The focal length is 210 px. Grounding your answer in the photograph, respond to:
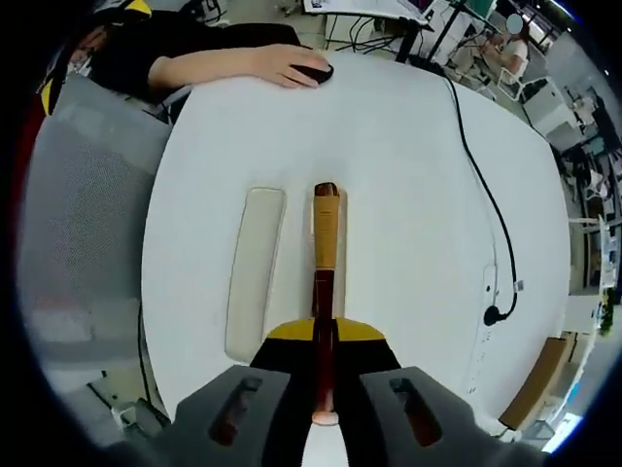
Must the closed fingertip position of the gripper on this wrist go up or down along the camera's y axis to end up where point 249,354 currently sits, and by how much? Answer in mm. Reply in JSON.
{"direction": "down", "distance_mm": 116}

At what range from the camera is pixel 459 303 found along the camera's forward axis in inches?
9.91

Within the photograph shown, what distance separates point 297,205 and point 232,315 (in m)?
0.170

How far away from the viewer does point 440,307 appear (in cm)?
24.9

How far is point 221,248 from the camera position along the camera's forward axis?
249mm

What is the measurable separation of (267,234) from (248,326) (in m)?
0.124

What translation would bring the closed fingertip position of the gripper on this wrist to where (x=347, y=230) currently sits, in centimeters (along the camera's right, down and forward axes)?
(2.2, -5.1, 13.4)

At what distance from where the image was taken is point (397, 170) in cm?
28.2

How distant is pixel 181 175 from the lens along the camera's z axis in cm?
26.4

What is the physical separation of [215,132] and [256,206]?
0.513 feet

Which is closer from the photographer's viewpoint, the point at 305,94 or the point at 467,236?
the point at 467,236

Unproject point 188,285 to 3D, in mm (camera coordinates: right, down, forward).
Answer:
(-187, 83, 237)

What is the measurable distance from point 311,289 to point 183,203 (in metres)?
0.224

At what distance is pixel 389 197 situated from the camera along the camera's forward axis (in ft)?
0.898

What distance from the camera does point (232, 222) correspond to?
256 millimetres

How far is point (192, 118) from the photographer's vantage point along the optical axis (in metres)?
0.285

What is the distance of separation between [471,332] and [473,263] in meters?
0.121

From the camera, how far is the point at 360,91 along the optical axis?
30.8cm

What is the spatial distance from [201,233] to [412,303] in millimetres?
307

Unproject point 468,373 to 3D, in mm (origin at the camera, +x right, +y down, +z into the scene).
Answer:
(271, 268, 229)

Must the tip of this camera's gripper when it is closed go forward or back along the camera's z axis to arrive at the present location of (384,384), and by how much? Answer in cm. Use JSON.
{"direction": "back", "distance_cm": 7.9}

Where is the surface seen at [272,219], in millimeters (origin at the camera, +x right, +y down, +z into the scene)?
(-62, -10, 259)

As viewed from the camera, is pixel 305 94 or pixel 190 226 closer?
pixel 190 226

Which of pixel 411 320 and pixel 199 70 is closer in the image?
pixel 411 320

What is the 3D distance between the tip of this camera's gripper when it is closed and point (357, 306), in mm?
131
